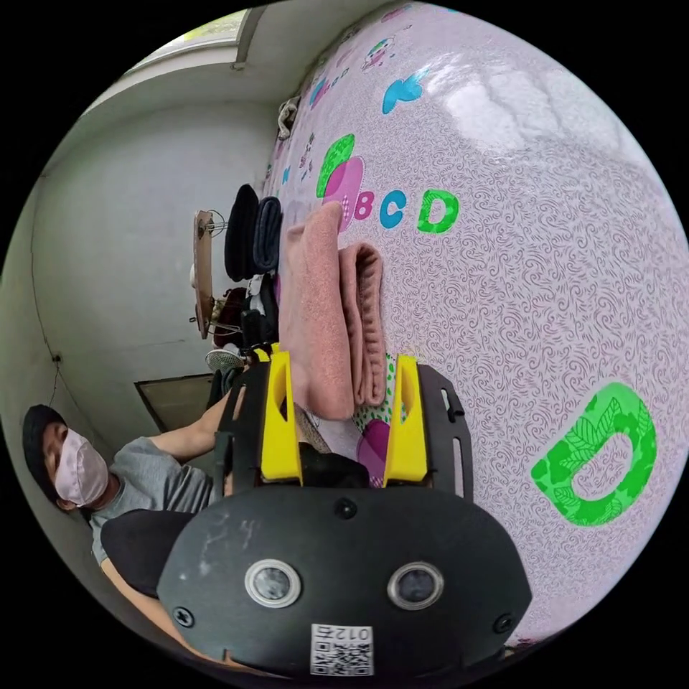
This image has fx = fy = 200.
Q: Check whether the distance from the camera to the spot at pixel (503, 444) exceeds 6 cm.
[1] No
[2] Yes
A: [2]
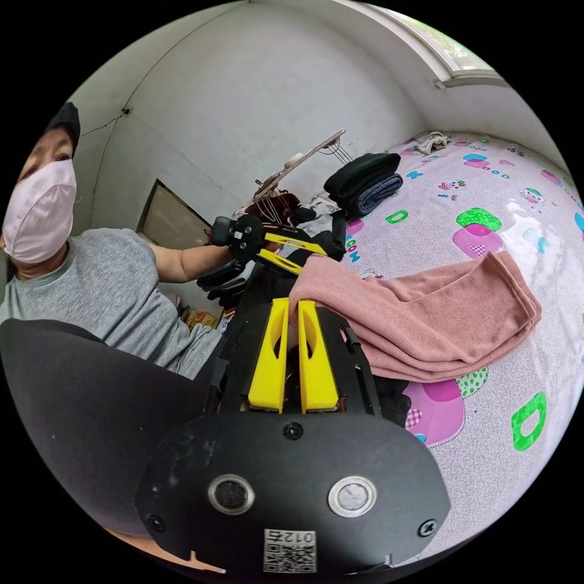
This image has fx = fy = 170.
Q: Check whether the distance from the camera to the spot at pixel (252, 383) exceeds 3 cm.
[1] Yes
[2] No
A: [1]
